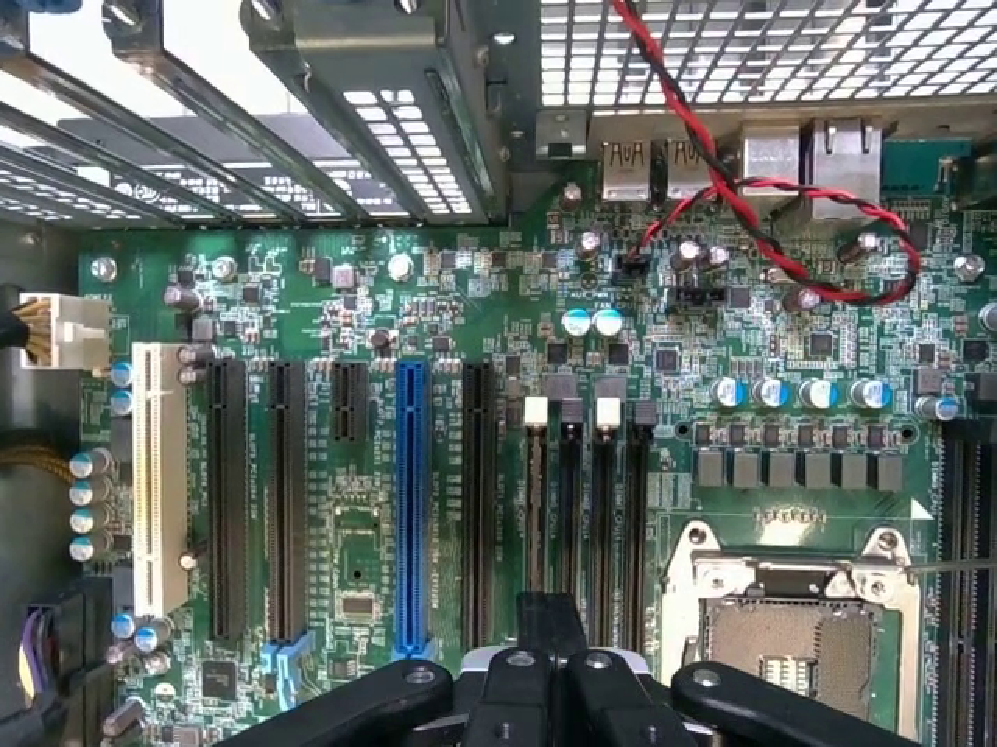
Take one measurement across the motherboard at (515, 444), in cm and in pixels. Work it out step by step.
True size ≈ 27.7 cm
Opposite edges: (84, 446), (963, 442)
Apparent size = √((963 - 84)² + (446 - 442)²) = 879 px
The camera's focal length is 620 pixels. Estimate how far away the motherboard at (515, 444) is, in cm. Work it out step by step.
Depth = focal length × true size / apparent size = 620 × 27.7 / 879 = 19.5 cm
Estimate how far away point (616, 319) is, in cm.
18.2
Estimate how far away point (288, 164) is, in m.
0.141
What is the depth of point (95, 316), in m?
0.197
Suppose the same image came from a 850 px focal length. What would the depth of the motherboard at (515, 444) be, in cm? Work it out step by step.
Depth = focal length × true size / apparent size = 850 × 27.7 / 879 = 26.8 cm
